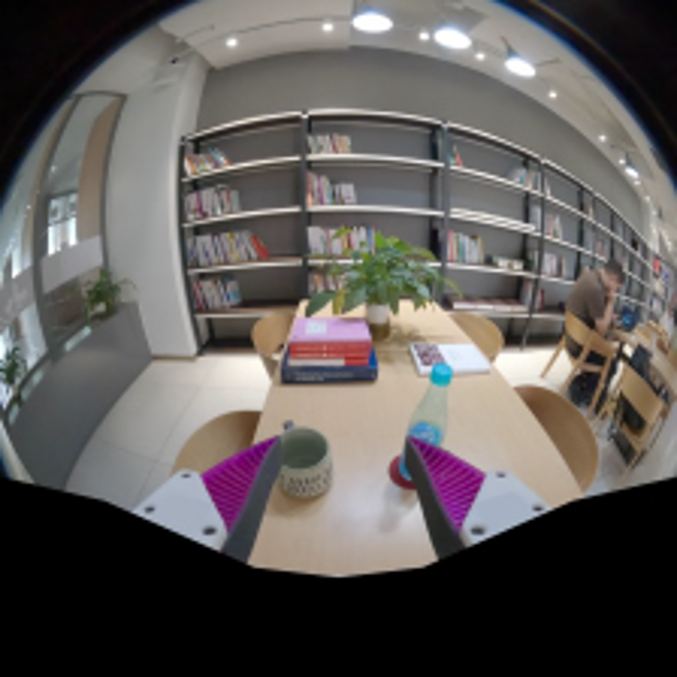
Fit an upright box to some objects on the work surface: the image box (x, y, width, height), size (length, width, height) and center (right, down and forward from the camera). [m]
- grey ceramic mug: [278, 426, 54, 73]; [0.100, 0.085, 0.089]; [-0.055, 0.214, 0.405] m

